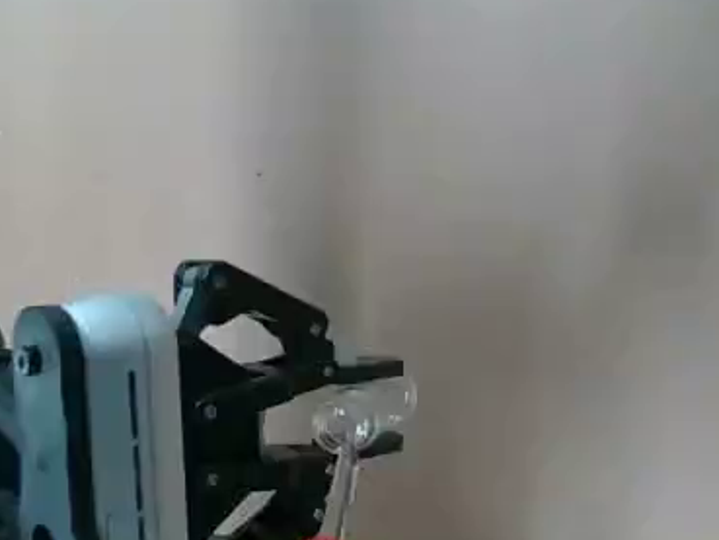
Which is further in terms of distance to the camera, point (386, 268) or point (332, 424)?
point (386, 268)

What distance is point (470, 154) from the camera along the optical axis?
467mm

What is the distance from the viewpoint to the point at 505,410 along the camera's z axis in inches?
18.09

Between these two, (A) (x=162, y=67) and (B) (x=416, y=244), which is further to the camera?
(A) (x=162, y=67)

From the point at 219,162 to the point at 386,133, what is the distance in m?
0.15

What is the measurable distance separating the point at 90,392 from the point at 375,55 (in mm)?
375

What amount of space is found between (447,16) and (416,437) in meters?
0.27

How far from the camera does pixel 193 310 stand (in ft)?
0.92

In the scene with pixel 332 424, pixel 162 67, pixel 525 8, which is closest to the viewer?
pixel 332 424

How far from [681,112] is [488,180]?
0.367 ft

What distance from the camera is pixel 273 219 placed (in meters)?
0.55

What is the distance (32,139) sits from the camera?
70.2 centimetres

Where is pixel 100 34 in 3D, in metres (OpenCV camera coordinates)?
(-0.214, -0.193, 0.644)

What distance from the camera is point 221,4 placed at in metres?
0.57

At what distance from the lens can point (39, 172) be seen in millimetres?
697

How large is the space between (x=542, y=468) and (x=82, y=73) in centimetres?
49.6

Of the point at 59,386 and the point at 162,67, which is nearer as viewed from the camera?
the point at 59,386

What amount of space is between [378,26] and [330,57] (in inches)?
1.60

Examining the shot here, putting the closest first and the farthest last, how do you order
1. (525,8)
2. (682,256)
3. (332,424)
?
(332,424), (682,256), (525,8)

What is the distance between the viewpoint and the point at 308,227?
53.5cm

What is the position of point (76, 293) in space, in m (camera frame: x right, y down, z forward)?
(-0.253, 0.022, 0.675)

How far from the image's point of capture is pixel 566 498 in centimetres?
44.0

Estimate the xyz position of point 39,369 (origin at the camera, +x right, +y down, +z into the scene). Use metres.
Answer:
(-0.074, 0.023, 0.173)
